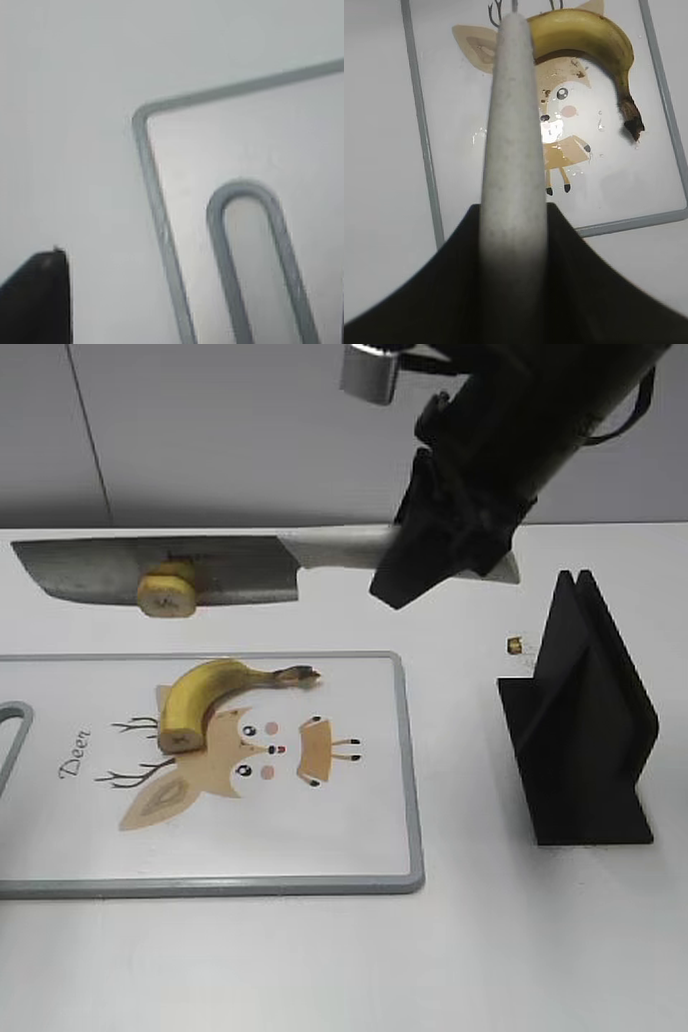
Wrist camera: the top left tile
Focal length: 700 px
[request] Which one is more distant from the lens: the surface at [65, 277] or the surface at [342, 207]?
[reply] surface at [342, 207]
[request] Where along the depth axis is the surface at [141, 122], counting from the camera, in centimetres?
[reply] 39.2
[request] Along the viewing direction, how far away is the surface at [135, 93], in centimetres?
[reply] 40.1
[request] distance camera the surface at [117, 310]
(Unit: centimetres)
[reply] 37.7
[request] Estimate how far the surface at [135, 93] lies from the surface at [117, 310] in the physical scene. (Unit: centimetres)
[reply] 11.9
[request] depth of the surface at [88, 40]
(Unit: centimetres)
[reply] 41.0
